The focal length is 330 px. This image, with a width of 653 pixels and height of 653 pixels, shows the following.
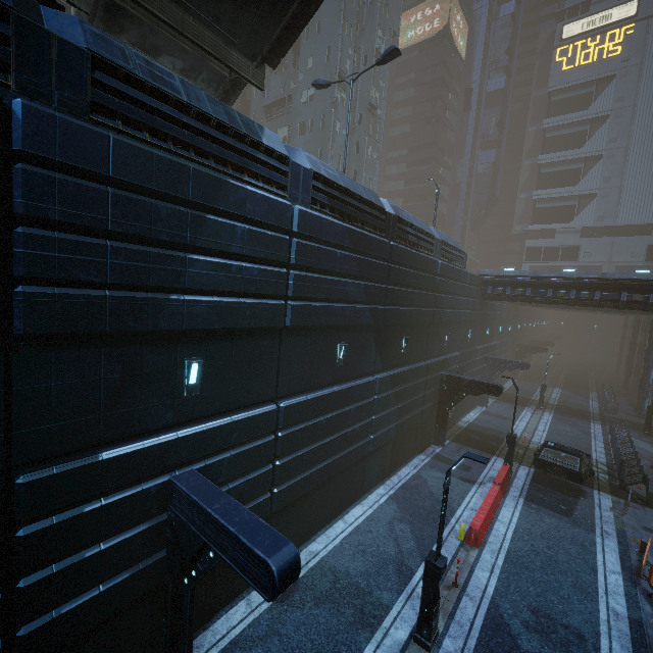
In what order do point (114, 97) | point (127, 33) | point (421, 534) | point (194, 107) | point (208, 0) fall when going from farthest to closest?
point (421, 534), point (127, 33), point (208, 0), point (194, 107), point (114, 97)

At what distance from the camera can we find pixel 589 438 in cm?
2559

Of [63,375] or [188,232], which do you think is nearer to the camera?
[63,375]

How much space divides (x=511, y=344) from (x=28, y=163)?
1898 inches

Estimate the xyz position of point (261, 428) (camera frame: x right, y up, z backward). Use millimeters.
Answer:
(-1891, -2964, -9531)

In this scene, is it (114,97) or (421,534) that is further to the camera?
(421,534)

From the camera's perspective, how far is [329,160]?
101 ft

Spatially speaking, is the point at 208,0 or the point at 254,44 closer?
the point at 208,0

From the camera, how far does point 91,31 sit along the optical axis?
612cm

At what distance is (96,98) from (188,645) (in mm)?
11717

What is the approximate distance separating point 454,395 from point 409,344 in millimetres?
6186

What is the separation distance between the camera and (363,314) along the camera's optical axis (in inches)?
517

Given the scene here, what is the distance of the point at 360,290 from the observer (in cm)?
1272

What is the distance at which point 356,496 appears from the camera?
15.0 metres

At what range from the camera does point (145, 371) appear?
6.97 metres

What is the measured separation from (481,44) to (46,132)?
244ft

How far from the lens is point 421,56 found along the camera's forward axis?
52.8 metres

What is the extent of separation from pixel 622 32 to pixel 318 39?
174 ft

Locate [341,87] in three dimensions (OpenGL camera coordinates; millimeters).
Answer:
(1423, 23015, -31406)

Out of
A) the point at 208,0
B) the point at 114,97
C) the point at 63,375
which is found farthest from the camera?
the point at 208,0

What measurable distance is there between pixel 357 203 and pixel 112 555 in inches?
493

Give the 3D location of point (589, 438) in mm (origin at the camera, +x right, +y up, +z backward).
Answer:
(20595, -8758, -25594)

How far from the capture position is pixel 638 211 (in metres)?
49.8
